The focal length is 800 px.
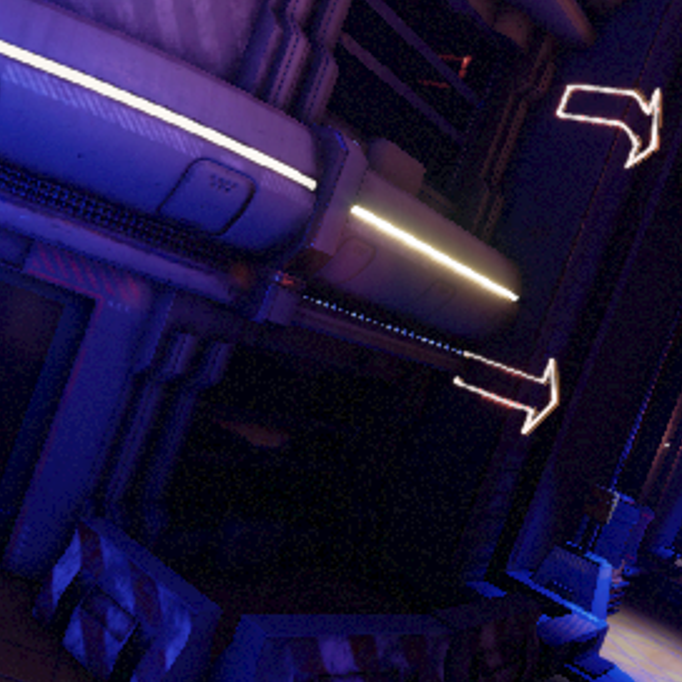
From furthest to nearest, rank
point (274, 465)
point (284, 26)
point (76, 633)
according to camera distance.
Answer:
point (274, 465) → point (284, 26) → point (76, 633)

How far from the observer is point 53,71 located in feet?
17.4

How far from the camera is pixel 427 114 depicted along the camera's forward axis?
33.1ft

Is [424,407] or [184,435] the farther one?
[424,407]

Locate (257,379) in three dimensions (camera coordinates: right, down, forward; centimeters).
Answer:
(-102, 42, 920)

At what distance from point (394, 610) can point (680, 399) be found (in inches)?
414

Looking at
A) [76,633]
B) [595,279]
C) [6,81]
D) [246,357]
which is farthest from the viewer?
[595,279]

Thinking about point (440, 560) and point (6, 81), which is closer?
point (6, 81)

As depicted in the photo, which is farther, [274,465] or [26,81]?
[274,465]

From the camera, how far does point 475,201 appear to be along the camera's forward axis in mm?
11116

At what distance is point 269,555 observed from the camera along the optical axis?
9.92m

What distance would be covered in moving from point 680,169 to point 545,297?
18.1 feet

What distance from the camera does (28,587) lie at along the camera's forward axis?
6.98 m

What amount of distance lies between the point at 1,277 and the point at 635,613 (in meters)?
13.4

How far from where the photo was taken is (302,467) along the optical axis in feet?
34.4

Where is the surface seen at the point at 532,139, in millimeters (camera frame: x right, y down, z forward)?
(2500, -2792, 11409)

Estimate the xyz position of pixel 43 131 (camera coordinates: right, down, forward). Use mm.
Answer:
(-2132, -1503, 5368)

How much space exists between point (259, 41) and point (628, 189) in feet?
24.3

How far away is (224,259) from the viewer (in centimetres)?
687

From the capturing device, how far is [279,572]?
1011 cm

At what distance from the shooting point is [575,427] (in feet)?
49.0

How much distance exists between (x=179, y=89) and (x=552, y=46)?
708 cm

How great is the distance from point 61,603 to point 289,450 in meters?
4.16
